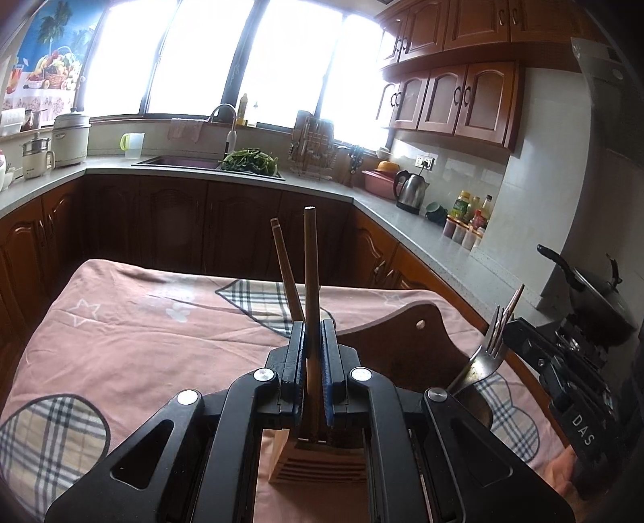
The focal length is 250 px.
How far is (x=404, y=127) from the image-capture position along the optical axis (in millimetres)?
1227

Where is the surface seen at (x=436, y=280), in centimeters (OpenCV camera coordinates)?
(36.6, 4.7, 65.6)

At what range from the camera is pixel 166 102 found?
4.347ft

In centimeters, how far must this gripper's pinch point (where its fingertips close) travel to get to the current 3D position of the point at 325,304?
30.9

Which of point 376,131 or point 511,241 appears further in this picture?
point 376,131

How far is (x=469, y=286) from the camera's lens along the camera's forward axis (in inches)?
21.84

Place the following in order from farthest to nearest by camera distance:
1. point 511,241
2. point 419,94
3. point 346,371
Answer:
point 419,94 > point 511,241 > point 346,371

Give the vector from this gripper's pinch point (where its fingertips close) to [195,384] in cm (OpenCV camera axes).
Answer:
(-12.6, 9.9, 10.1)

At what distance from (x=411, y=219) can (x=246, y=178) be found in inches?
31.80

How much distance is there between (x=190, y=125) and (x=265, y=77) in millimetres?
659

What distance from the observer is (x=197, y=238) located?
1150 millimetres

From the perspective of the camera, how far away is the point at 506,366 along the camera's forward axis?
0.351m

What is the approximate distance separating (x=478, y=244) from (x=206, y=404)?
1.085 meters

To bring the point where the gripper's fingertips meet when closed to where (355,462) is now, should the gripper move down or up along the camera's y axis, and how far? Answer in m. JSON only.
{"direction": "down", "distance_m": 0.093}

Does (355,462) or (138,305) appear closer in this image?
(355,462)

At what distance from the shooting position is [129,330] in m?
0.258

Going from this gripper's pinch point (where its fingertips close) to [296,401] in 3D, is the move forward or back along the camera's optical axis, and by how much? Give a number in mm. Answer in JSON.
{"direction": "back", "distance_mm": 58}

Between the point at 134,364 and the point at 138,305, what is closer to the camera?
the point at 134,364

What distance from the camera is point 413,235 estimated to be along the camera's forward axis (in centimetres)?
84.7

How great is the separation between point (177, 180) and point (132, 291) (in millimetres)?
850

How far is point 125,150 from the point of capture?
105.2cm

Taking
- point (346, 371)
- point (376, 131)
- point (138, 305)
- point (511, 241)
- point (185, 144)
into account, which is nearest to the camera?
point (346, 371)

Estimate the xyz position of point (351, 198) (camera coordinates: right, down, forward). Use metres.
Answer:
(0.210, -0.331, 1.216)

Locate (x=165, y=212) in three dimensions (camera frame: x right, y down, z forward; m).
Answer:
(-0.700, -0.249, 1.039)

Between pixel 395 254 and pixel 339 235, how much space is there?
475mm

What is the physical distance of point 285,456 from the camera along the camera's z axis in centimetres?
11.6

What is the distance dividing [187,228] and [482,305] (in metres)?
1.222
